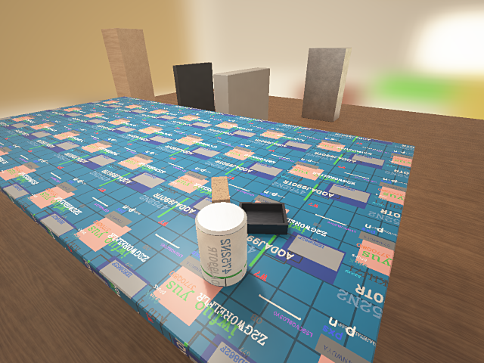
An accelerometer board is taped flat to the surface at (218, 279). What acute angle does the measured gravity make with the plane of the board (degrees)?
0

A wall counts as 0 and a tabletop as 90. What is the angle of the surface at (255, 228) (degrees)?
0

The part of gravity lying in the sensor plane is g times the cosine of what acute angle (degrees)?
30

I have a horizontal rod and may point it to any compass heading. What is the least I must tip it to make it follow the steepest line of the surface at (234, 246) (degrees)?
90

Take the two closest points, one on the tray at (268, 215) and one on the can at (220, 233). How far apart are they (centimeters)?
5.1

